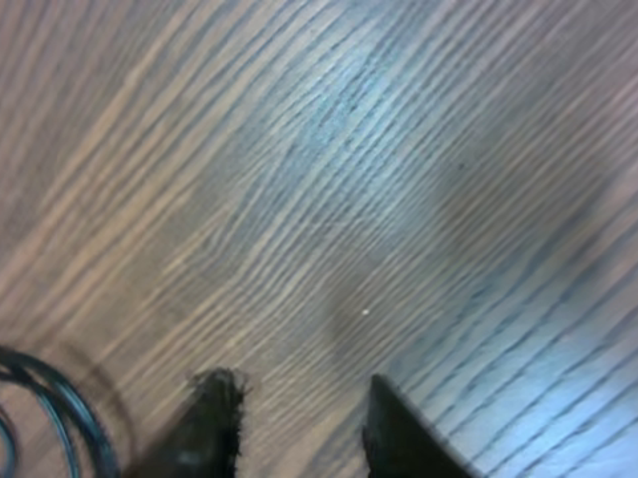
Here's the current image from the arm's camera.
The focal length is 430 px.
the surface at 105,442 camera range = 21 cm
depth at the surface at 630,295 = 15 cm
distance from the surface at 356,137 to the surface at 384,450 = 12 cm
